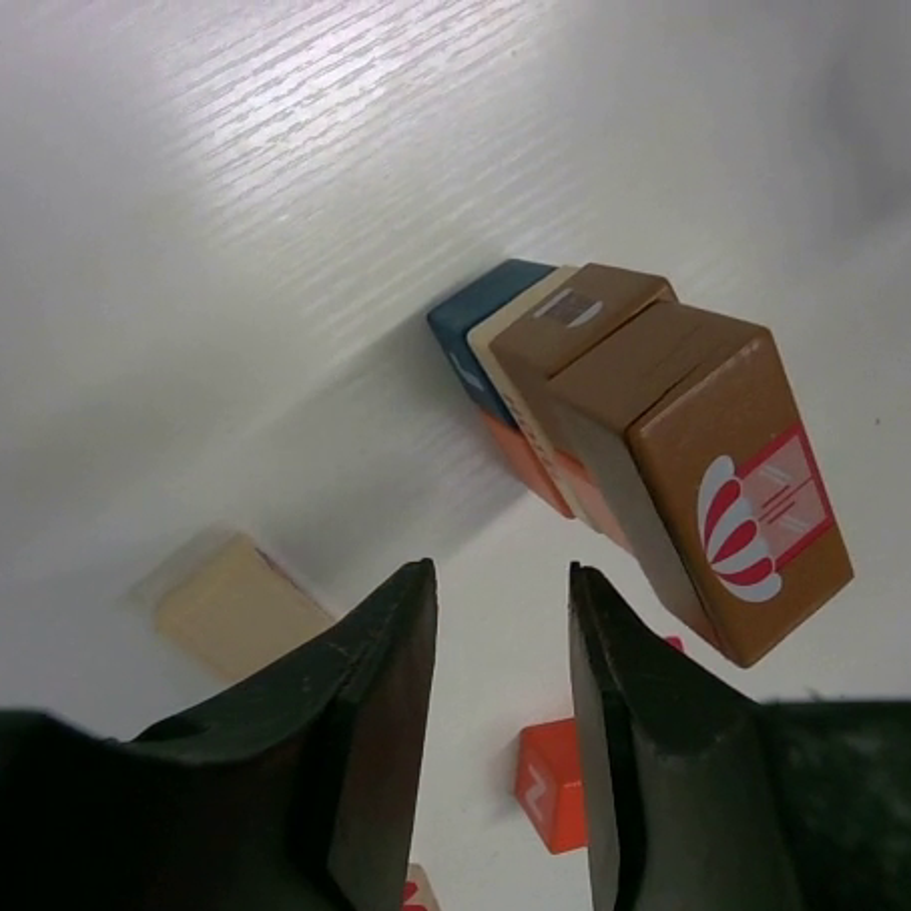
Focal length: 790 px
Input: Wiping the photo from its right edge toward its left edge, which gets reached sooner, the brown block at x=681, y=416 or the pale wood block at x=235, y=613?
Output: the brown block
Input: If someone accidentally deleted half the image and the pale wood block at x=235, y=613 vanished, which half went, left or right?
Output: left
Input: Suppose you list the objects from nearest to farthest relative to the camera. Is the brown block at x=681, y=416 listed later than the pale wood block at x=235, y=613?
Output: no
